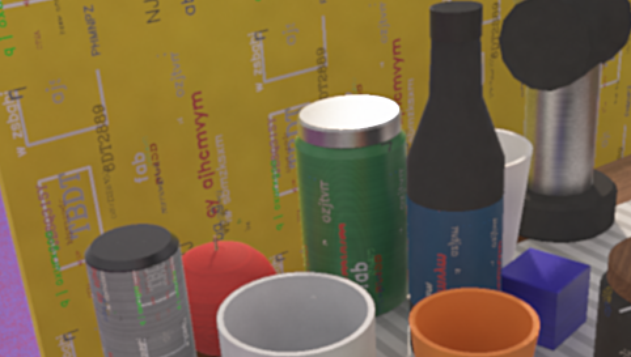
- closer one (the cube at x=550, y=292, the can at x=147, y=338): can
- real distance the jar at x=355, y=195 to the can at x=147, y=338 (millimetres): 186
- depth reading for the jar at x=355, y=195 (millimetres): 598
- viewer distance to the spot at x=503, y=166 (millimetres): 541
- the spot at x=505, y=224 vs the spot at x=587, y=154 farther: spot at x=587, y=154
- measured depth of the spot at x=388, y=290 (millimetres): 634
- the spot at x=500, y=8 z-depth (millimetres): 1100
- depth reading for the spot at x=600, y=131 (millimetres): 1285
